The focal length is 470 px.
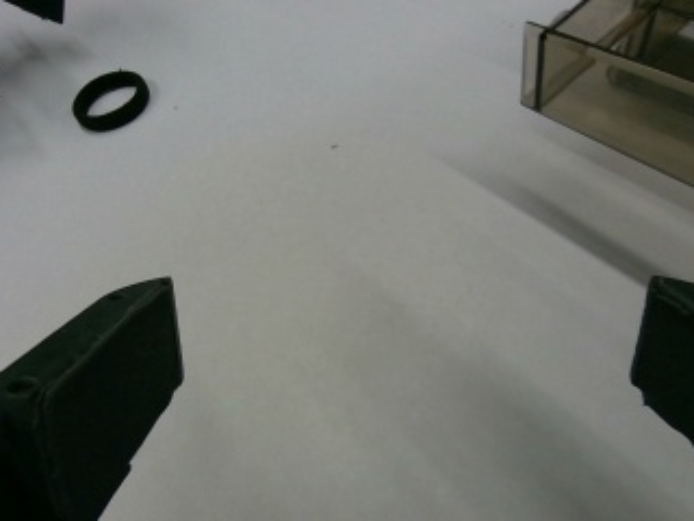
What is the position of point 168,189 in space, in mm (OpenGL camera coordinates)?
(-83, 33, -221)

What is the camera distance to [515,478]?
0.123 m

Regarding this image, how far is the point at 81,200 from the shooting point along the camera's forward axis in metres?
0.230

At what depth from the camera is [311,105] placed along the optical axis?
23.5 cm

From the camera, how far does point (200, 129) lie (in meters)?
0.244

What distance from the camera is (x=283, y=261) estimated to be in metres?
0.182

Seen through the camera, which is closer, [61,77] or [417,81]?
[417,81]

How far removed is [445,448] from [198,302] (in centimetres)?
10.3

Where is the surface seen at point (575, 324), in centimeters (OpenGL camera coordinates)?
(7.1, -2.0, -14.3)

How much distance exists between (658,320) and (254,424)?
0.374ft

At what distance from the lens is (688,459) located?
0.117 m

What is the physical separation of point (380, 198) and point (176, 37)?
20.9 cm

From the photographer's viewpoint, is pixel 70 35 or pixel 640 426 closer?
pixel 640 426

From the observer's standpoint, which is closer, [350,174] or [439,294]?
[439,294]

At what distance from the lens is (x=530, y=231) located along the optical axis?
0.545 ft

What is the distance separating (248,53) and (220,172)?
3.91 inches

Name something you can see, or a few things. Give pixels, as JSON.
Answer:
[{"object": "ring", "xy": [81, 105]}]

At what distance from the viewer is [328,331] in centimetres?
16.0
